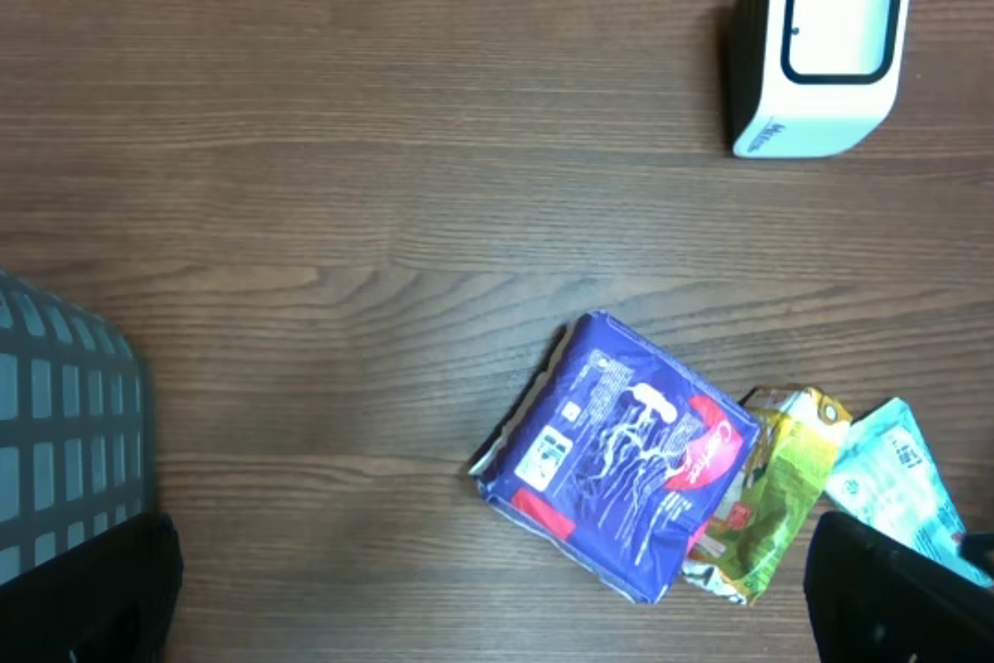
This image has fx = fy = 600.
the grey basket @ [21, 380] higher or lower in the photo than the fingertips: higher
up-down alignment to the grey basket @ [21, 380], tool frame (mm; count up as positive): -46
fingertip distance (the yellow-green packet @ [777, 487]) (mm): 314
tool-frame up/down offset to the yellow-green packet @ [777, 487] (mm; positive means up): -163
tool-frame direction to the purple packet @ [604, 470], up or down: down
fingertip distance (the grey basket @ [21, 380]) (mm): 226
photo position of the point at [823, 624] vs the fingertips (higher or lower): lower
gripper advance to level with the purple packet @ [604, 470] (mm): 198
